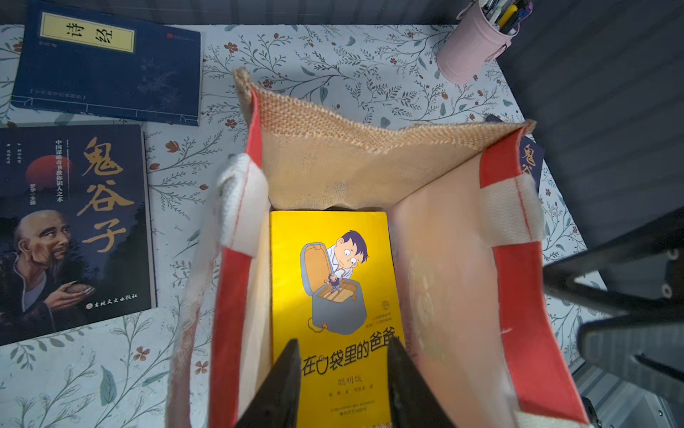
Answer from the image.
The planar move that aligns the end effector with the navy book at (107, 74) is 11.7 inches left and 3.9 inches up.
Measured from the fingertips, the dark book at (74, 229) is 12.9 inches away.
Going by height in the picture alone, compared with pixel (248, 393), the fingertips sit higher.
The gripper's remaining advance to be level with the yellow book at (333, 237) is 6.0 inches.
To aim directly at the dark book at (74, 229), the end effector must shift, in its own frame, down.
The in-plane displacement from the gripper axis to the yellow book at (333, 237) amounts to 0.3 inches left and 1.8 inches down.
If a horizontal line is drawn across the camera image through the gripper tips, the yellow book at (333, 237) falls above it.
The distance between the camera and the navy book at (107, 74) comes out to 11.9 inches.
